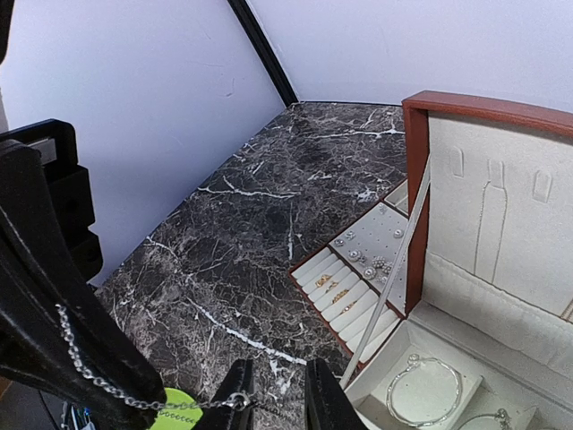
Pick the farther one: point (72, 106) or point (181, 331).
point (72, 106)

Please report the distance between the lens and point (103, 274). Report lengths in centimeters. Roughly is fine. Leave out the unit.
65

Depth reading at point (191, 258) in centimeters? Roughly is fine. Leave out the unit.
51

If you stretched a string from point (191, 258) straight to point (529, 347), how long would it be in centimeters? Roughly is fine. Leave out the unit.
49

Estimate the camera's range to point (529, 347). Report lengths in centimeters. Roughly is fine. Leave out the unit.
15

